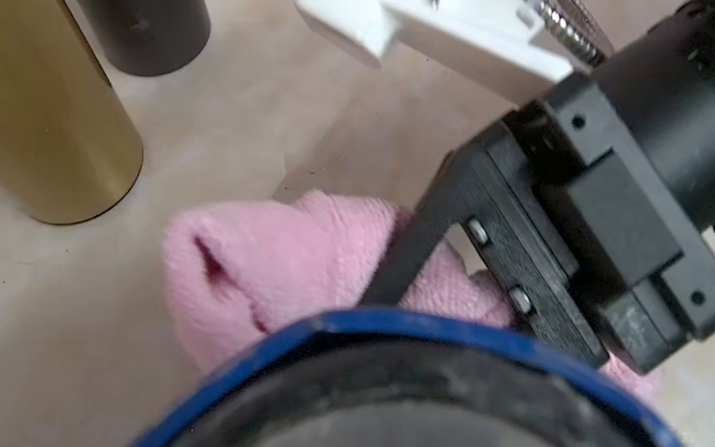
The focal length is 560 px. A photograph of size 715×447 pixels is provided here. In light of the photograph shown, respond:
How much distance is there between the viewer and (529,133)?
150mm

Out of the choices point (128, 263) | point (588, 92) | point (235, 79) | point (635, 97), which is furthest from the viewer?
point (235, 79)

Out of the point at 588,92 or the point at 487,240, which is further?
the point at 487,240

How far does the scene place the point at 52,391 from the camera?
0.876ft

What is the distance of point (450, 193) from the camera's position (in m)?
0.156

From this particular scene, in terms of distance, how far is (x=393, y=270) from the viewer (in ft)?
0.533

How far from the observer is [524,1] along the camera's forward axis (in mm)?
167

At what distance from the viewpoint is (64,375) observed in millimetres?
269

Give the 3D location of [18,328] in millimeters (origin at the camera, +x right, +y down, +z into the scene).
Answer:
(-154, 42, 276)

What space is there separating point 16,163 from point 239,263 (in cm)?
14.9

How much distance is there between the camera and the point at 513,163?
151 mm

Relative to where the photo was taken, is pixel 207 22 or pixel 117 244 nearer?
pixel 117 244

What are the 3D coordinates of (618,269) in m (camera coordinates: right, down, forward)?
(0.060, 0.009, 0.129)

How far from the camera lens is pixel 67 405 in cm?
26.5

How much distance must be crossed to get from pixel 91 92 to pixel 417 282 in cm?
16.7

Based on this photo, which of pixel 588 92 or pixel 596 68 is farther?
pixel 596 68

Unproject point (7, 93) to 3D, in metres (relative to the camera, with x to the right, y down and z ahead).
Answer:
(-0.127, -0.046, 0.206)

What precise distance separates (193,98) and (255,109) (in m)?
0.037

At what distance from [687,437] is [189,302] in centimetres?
23.7

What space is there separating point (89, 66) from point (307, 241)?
0.144 m

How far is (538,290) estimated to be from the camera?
0.154 meters

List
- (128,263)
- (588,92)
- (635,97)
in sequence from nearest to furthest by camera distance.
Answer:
1. (588,92)
2. (635,97)
3. (128,263)
